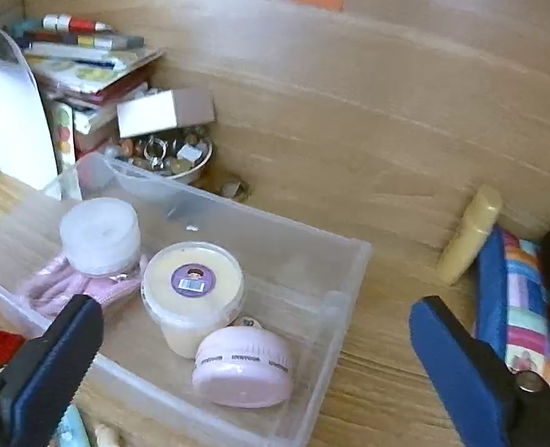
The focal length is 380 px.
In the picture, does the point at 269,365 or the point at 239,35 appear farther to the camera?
the point at 239,35

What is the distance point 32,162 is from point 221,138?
8.47 inches

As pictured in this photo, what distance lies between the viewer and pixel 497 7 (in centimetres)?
23.2

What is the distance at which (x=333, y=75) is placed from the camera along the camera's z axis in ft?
1.06

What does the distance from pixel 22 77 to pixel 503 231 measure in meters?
0.48

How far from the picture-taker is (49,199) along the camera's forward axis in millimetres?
283

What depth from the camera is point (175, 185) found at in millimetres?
301

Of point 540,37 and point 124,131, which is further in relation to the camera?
point 124,131

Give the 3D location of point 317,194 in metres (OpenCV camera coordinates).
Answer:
(0.045, -0.031, 0.404)

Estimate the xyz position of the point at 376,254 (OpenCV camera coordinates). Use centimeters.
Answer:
(10.3, 3.3, 38.0)

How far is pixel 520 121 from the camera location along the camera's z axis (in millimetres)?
280

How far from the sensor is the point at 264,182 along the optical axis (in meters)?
0.42

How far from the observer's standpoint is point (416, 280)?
0.36 metres

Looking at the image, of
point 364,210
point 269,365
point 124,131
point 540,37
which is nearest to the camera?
point 269,365

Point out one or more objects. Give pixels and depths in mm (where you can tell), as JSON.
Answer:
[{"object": "clear plastic bin", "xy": [341, 279]}, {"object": "blue pouch", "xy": [513, 298], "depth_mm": 261}, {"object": "frosted round jar", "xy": [99, 232], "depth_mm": 273}, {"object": "pink round case", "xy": [245, 367], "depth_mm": 203}, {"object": "yellow tube", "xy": [472, 232], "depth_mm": 309}, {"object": "purple label", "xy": [193, 286], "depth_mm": 241}]

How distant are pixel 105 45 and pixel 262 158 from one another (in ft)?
0.67

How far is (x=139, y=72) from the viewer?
36.0 centimetres

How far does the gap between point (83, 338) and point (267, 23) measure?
0.31 metres
